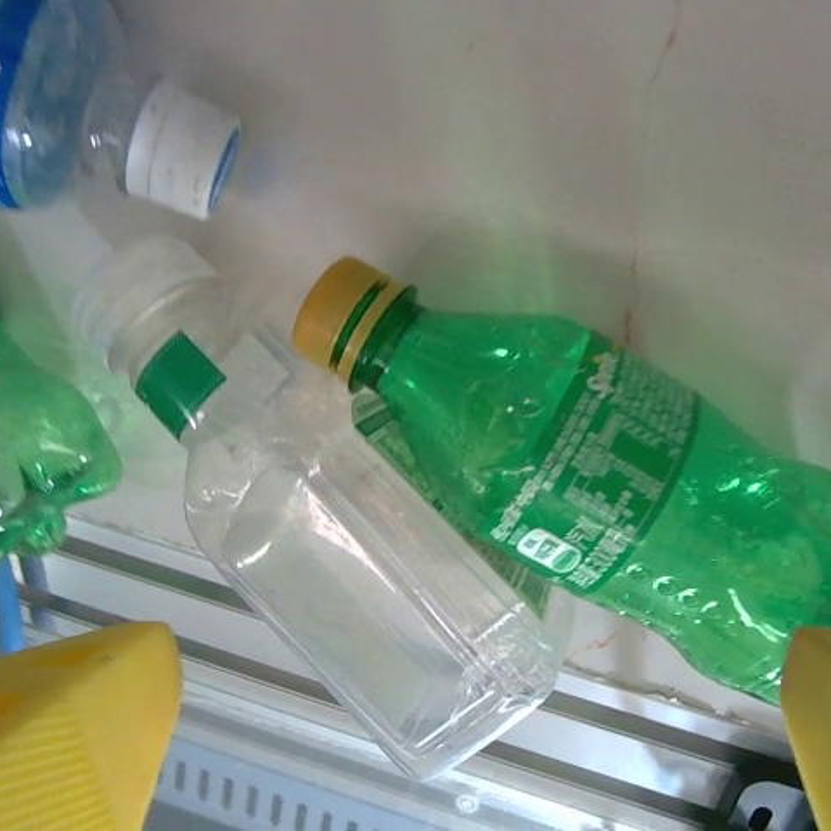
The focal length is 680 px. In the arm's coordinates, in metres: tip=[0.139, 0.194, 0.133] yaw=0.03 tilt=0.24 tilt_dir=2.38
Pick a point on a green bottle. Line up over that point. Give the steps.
Green bottle: pixel (650, 470)
Spot straight below the gripper: (528, 492)
Offset right in the picture ~ 0.026 m
Offset up in the picture ~ 0.006 m
Picture right, in the arm's axes = (cos(yaw), sin(yaw)) = (cos(0.03), sin(0.03)) = (1.000, 0.030)
Picture up, in the arm's axes = (-sin(yaw), cos(yaw)) = (-0.030, 1.000)
Move = offset right * picture right + offset up * picture up = 0.026 * (1.000, 0.030) + 0.006 * (-0.030, 1.000) = (0.026, 0.007) m
New position = tip + move = (0.139, 0.194) + (0.026, 0.007) = (0.165, 0.201) m
Length of the move = sqrt(0.026**2 + 0.007**2) = 0.027 m
Lined up before moving (within 0.02 m)? 0.027 >= 0.02, so no
